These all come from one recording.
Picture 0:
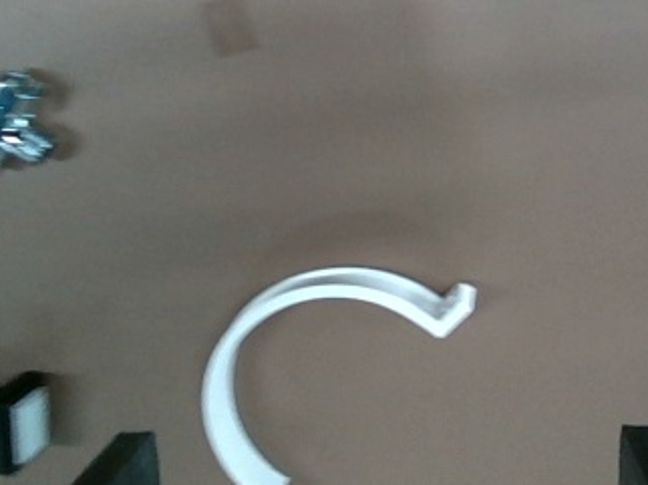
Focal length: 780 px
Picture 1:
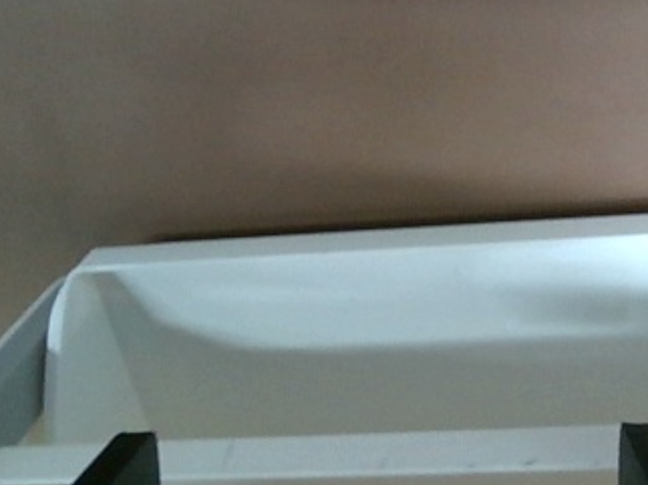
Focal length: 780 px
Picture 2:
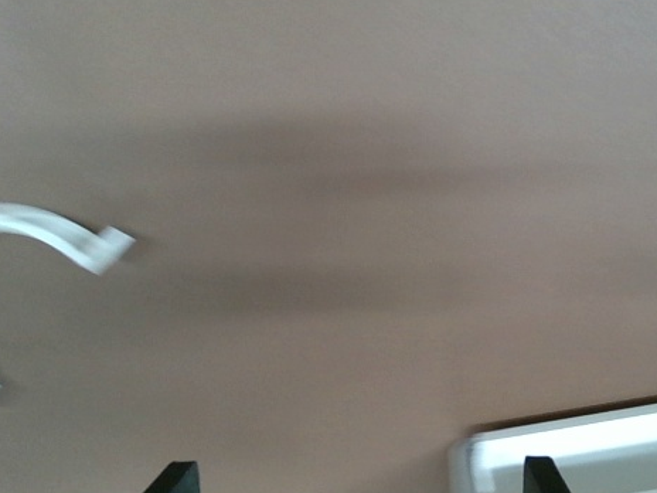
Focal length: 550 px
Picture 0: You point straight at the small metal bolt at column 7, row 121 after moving 221 millimeters left and 55 millimeters up.
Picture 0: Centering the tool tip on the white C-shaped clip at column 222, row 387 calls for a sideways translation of 120 millimeters left.
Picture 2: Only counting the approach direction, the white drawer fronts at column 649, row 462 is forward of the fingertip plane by 239 millimeters.
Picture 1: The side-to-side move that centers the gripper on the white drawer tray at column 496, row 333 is 27 millimeters right.
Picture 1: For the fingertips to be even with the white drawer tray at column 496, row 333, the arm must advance 79 millimeters.
